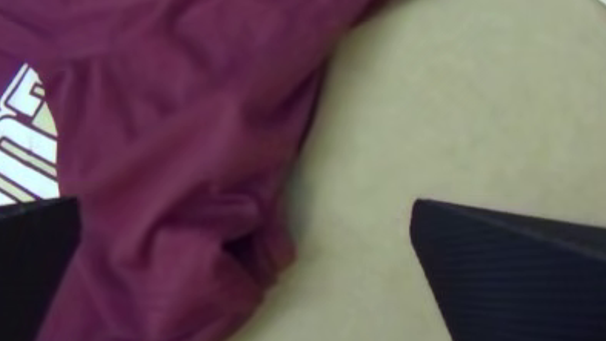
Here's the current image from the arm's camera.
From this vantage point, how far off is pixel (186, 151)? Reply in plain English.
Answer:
Maybe 23.7cm.
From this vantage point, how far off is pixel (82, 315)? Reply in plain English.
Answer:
Maybe 23.9cm.
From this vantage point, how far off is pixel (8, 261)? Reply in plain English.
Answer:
Maybe 7.6cm.
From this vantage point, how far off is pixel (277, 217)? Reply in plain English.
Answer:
Maybe 23.7cm.
